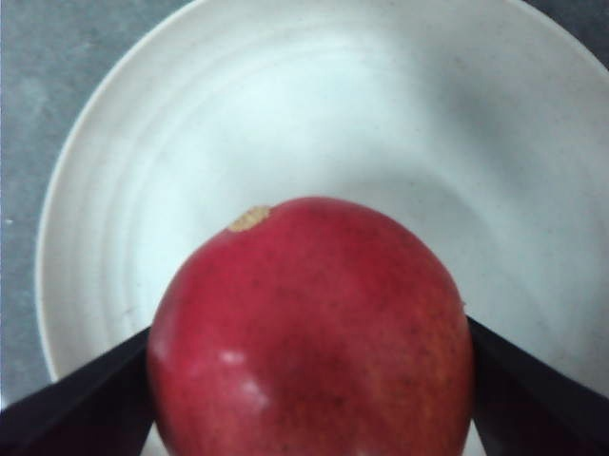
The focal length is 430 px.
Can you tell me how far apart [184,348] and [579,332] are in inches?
5.19

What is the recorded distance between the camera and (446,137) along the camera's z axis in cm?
15.0

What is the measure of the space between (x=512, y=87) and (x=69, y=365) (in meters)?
0.178

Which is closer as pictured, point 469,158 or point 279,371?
point 279,371

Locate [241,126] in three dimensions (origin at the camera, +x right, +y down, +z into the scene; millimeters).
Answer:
(-26, -37, 157)

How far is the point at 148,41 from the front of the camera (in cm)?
14.2

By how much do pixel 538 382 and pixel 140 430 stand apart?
8.0 centimetres

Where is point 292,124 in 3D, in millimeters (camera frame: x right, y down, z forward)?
(-7, -37, 155)

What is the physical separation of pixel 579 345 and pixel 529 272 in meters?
0.029

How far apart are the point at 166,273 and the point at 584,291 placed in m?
0.147

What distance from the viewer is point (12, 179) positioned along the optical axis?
0.171m

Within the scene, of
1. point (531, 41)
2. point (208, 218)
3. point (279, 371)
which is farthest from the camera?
point (208, 218)

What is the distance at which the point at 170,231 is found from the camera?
0.528ft

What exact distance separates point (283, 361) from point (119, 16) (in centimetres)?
15.2

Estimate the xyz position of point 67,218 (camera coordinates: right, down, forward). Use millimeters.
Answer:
(-85, -3, 150)

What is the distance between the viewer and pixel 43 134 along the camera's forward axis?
0.168m

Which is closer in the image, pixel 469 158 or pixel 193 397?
pixel 193 397

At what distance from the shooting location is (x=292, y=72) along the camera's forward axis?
0.153m

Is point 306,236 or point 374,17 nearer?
point 306,236

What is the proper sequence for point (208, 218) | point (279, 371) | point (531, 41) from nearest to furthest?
point (279, 371), point (531, 41), point (208, 218)

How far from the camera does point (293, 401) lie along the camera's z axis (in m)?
0.072

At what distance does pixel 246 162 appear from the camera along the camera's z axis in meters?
0.158

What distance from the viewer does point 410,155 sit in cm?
15.2
